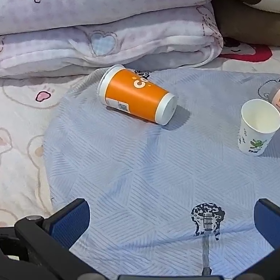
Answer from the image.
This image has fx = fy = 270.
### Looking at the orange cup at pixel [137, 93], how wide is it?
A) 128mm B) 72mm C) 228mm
B) 72mm

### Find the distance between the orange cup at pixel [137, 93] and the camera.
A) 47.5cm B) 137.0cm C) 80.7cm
A) 47.5cm

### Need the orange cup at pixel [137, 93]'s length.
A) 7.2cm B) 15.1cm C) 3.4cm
B) 15.1cm

